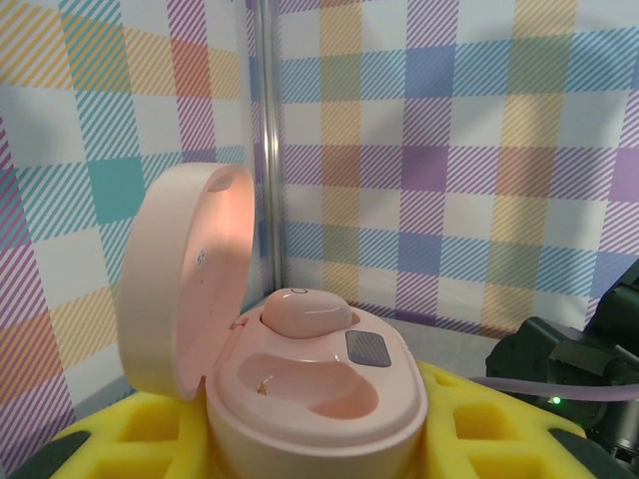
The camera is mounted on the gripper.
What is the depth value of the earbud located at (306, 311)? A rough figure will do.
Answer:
0.09m
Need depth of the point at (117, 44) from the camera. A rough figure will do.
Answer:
0.53m
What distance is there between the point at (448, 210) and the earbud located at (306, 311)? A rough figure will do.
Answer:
0.74m
